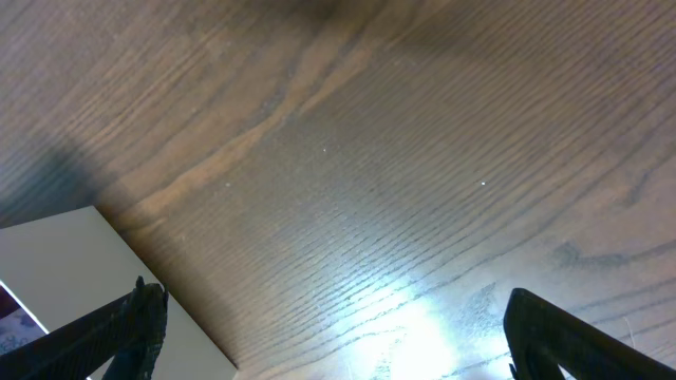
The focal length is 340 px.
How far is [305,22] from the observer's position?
0.775 feet

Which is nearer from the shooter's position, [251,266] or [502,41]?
[502,41]

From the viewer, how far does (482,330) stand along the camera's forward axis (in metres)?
0.255

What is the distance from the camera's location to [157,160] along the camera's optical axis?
0.888ft

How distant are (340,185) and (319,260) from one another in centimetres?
6.1

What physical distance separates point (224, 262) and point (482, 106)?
22.6 cm

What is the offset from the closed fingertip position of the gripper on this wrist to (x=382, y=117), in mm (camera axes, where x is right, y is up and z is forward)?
(34, 84, 144)

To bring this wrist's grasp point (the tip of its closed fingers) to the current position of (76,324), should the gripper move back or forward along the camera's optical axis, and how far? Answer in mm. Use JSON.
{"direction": "back", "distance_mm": 27}

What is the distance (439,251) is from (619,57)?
167 millimetres

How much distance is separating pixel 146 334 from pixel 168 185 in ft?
0.689

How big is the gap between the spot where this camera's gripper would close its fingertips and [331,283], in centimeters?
17.6

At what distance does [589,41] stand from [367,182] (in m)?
0.166

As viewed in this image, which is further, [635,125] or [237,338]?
[237,338]

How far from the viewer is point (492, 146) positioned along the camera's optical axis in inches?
9.12

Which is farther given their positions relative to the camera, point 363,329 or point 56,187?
point 56,187

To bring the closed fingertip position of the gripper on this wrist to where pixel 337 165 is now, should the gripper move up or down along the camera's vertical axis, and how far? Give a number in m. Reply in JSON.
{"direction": "up", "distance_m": 0.052}

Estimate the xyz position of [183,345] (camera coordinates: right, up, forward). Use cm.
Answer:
(-11.9, -12.4, 26.8)

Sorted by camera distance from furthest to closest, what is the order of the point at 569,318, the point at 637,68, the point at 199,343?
1. the point at 199,343
2. the point at 637,68
3. the point at 569,318

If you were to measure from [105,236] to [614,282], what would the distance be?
14.90 inches

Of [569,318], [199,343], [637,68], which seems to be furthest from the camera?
[199,343]

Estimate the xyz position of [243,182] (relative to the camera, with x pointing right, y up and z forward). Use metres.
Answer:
(-0.070, 0.005, 0.263)

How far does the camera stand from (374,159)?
0.245m

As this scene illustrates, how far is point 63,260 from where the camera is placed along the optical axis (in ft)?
0.750

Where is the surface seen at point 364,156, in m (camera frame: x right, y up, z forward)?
(0.022, 0.023, 0.246)

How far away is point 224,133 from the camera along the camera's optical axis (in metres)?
0.259

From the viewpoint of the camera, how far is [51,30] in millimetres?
265

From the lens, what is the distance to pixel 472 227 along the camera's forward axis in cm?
24.3
